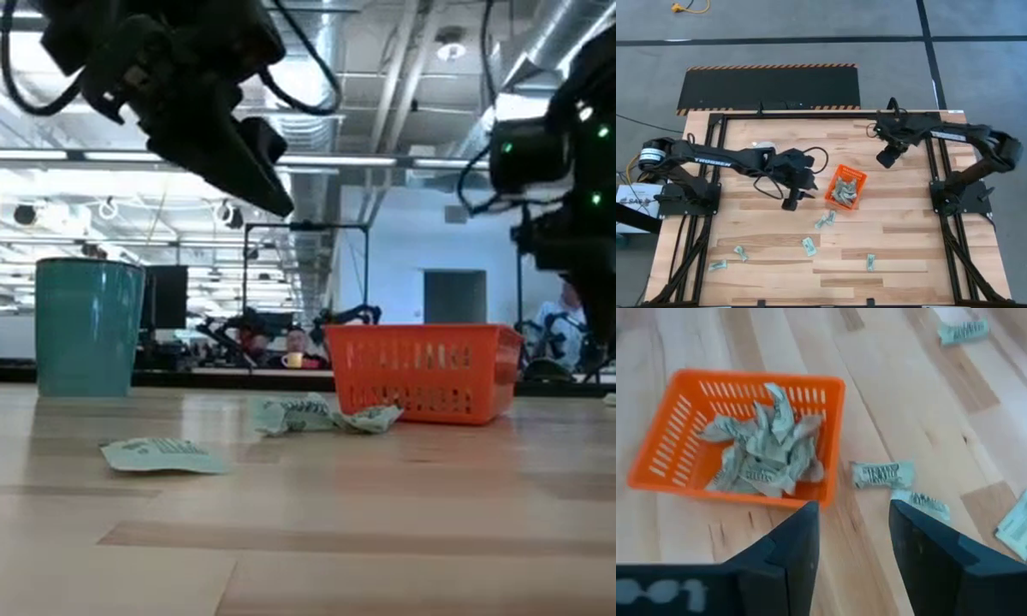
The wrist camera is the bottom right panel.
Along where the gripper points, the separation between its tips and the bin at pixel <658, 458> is 11.7 cm.
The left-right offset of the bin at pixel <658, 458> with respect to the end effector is 15.3 cm left.
